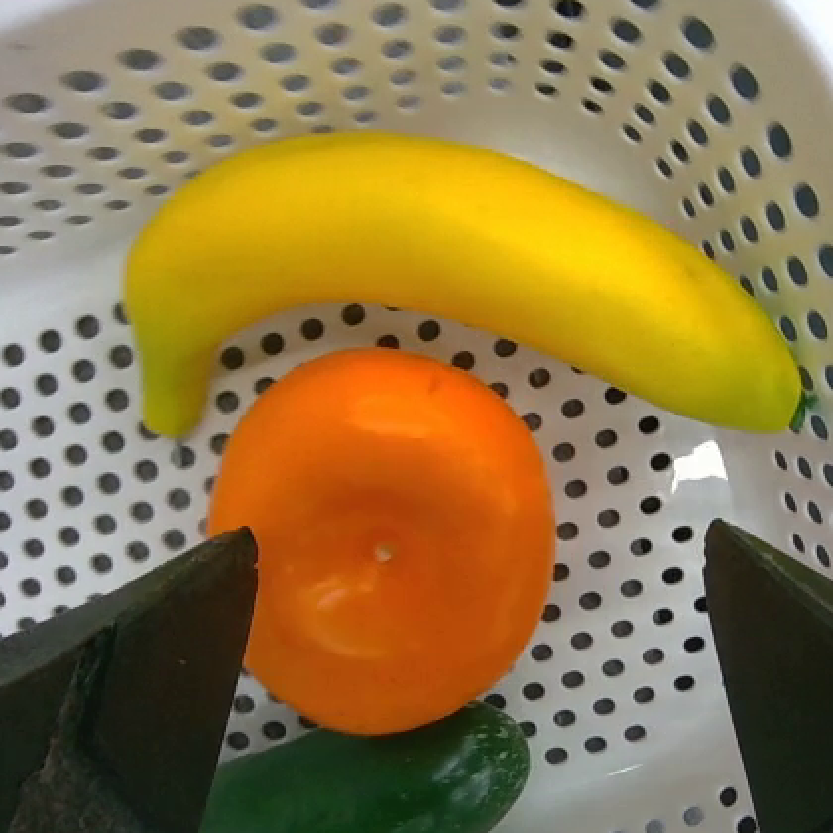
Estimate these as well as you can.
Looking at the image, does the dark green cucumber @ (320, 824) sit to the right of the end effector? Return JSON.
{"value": false}
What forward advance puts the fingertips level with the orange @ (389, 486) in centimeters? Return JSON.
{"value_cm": 1.5}
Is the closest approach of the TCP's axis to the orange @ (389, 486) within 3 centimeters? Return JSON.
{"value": true}
